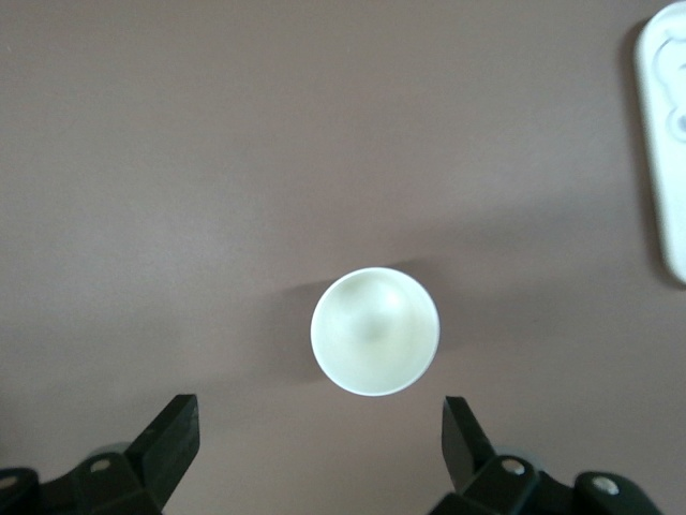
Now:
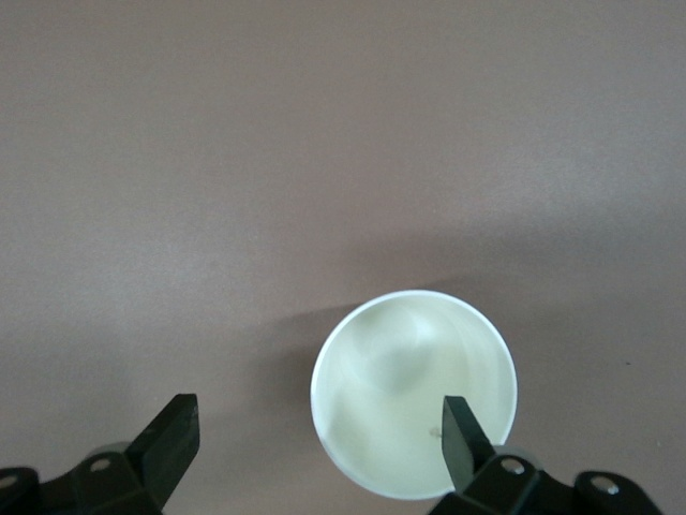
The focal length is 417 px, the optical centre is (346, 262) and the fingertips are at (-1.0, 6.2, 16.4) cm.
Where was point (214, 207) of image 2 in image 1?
[239, 208]
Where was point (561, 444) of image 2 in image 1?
[485, 379]
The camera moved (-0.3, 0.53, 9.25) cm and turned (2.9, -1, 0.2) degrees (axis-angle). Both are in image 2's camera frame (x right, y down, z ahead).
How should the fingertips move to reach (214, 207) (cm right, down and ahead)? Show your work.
Match in image 1: (239, 208)
Lens distortion: small
Without the rotation = (239, 208) rotated by (-2.9, 1, -0.2) degrees = (247, 230)
Parallax in x = 247 - 214 = 33 px
Pixels from centre = 247 - 346 = -99 px
Depth = (focal length · move right - pixels from centre · move ahead) / parallax = (417 · (-0.3) - (-99) · 9.25) / 33 = (-125.1 - (-915.75)) / 33 = 790.65 / 33 = 24.0 cm
Right of the camera = (x - centre x) · depth / focal length = (214 - 346) · 24.0 / 417 = -7.6 cm
Down from the camera = (y - centre y) · depth / focal length = (207 - 262) · 24.0 / 417 = -3.2 cm
Offset = (right, down, depth) - fingertips = (-7.6, -3.2, 24.0) - (-1.0, 6.2, 16.4) = (-6.6, -9.4, 7.6) cm
Between the fingers? no
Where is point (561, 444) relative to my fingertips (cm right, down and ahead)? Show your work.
Match in image 1: (485, 379)
Lens distortion: small
Without the rotation = (485, 379) rotated by (-2.9, 1, -0.2) degrees = (496, 402)
Parallax in x = 496 - 561 = -65 px
Pixels from centre = 496 - 346 = 150 px
Depth = (focal length · move right - pixels from centre · move ahead) / parallax = (417 · (-0.3) - 150 · 9.25) / (-65) = (-125.1 - 1387.5) / (-65) = -1512.6 / (-65) = 23.3 cm
Right of the camera ≈ 12.1 cm
Down from the camera ≈ 10.4 cm
Offset = (right, down, depth) - fingertips = (12.1, 10.4, 23.3) - (-1.0, 6.2, 16.4) = (13.1, 4.2, 6.9) cm
Between the fingers? no
